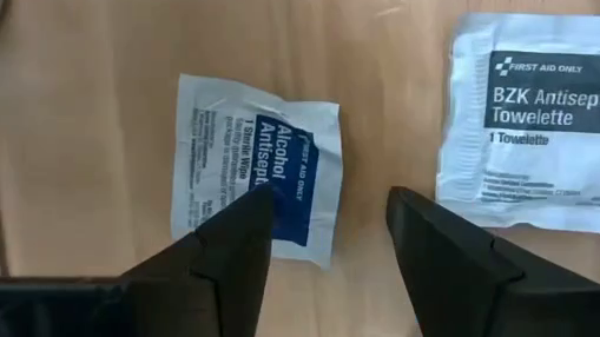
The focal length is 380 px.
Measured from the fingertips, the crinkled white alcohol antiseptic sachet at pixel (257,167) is 2.6 cm away.
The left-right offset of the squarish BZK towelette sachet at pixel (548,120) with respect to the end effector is 5.2 cm to the right.
